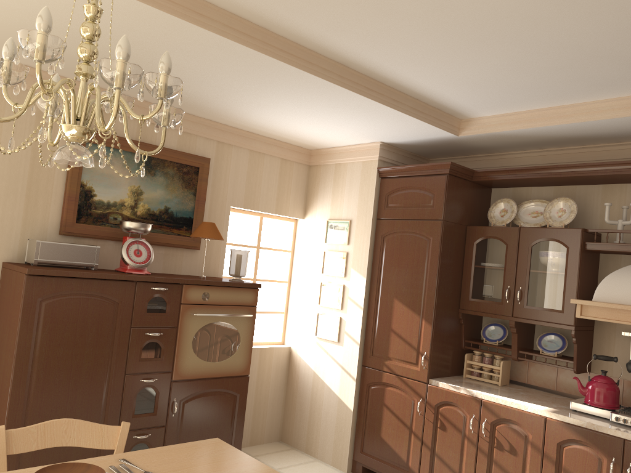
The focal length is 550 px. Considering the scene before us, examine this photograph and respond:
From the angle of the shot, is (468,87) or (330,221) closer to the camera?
(468,87)

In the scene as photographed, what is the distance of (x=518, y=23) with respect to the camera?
2255 millimetres

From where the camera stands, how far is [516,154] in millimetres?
4016

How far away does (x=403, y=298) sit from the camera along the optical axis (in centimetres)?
392

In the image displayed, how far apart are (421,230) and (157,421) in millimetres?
2146

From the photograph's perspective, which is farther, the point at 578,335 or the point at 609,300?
the point at 578,335

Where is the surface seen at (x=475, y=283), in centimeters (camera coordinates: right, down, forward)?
(113, 33, 385)

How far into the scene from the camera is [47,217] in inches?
131

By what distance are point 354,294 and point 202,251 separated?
120cm

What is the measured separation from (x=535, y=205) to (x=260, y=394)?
258 centimetres

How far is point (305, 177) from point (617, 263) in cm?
246

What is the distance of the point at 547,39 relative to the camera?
93.4 inches

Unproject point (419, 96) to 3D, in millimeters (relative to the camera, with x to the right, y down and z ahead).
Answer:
(629, -849, 3310)

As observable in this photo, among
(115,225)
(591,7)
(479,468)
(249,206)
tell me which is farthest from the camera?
(249,206)

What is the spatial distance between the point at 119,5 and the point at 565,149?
295 centimetres

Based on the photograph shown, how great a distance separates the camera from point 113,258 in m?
3.62

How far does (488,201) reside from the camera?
4136 millimetres

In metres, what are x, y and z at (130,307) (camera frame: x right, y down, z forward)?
(-1.08, 0.41, 3.21)

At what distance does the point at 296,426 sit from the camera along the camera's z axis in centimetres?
452

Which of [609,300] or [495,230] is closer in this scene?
[609,300]

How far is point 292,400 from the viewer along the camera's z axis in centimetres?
460

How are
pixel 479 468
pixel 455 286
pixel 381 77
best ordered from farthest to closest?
pixel 455 286
pixel 479 468
pixel 381 77

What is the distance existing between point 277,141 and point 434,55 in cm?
201
